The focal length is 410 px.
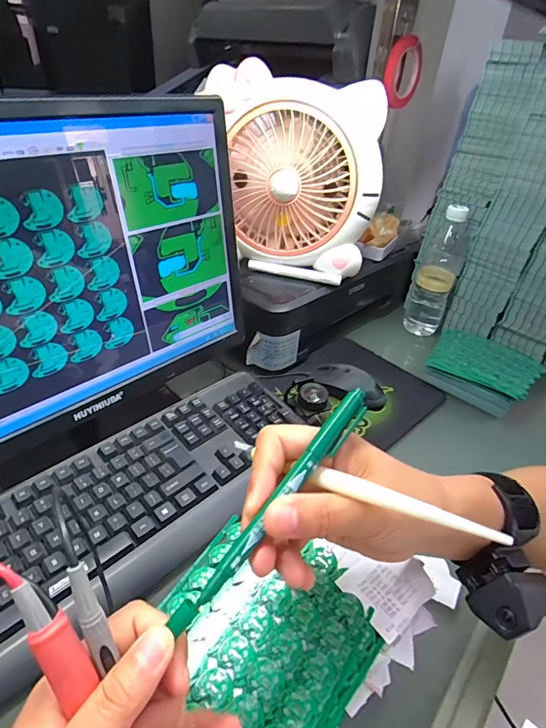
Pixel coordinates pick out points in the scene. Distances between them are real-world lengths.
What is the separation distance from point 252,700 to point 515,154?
2.368 ft

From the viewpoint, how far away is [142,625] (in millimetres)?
190

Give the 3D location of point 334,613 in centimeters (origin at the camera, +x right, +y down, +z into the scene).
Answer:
(4.0, 16.4, 27.0)

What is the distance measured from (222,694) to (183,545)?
0.13 meters

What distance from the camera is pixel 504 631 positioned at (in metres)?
0.24

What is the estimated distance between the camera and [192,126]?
1.404 ft

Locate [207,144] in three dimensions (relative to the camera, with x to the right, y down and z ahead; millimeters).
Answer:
(-71, -238, 446)

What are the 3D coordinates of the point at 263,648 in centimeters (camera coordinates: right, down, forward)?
(-0.6, 17.6, 25.5)

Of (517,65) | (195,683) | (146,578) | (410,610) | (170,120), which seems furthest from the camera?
(517,65)

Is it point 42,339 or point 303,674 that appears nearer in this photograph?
point 303,674

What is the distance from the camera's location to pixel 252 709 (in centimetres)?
23.2

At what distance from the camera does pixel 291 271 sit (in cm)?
63.2

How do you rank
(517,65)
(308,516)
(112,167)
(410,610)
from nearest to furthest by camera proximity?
(308,516)
(410,610)
(112,167)
(517,65)

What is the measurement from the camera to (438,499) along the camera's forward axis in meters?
0.24

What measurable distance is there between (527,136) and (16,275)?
0.68 m

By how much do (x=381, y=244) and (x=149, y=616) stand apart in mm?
661

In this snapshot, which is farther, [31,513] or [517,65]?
[517,65]

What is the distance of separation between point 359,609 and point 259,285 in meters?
0.44

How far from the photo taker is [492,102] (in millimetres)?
619

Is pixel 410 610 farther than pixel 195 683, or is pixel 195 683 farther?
pixel 410 610

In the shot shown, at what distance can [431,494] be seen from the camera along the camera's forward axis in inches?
9.25

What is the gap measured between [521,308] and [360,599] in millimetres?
562

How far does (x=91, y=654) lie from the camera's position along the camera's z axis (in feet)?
0.57
